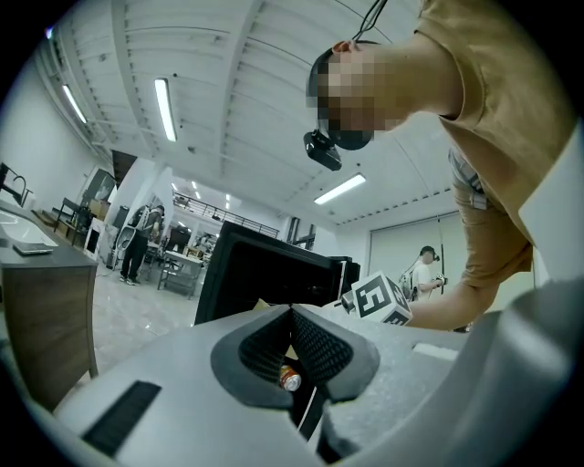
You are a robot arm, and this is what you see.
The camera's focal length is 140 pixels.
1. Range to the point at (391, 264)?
2.90 meters
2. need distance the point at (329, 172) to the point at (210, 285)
2.61 meters
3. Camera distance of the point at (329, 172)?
2.37 meters
